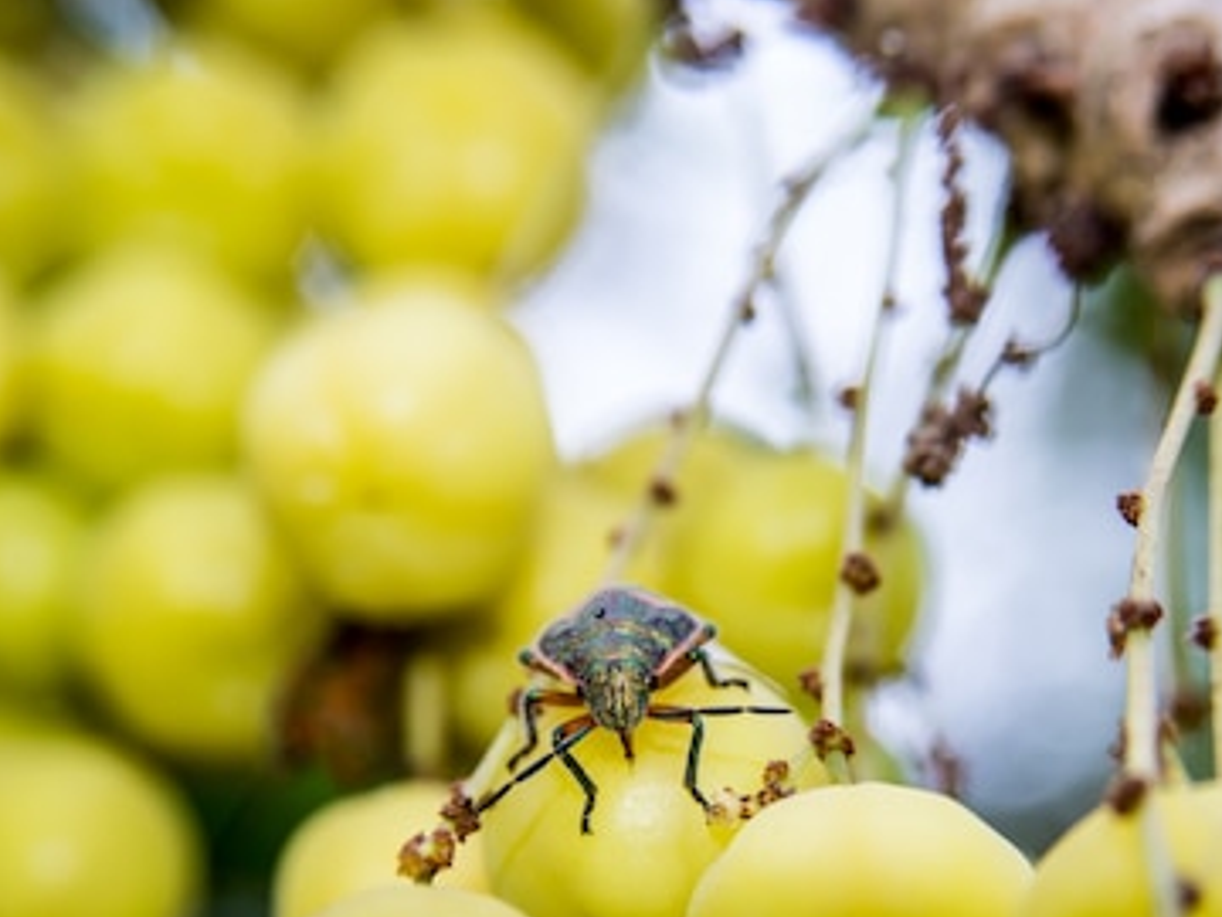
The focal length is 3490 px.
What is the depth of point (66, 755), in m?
0.258
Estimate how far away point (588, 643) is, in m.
0.197
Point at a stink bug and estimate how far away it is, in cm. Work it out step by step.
Position in the image: (616, 684)
Edges: (473, 806), (714, 630)
Span in pixels = √((714 − 473)² + (806 − 630)²) = 298 px
Actual span ≈ 1.7 cm
Distance = focal length × actual span / span in pixels = 3490 × 1.7 / 298 = 19.9 cm
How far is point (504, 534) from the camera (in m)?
0.229
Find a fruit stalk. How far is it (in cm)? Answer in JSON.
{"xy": [1152, 738], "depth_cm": 16.2}
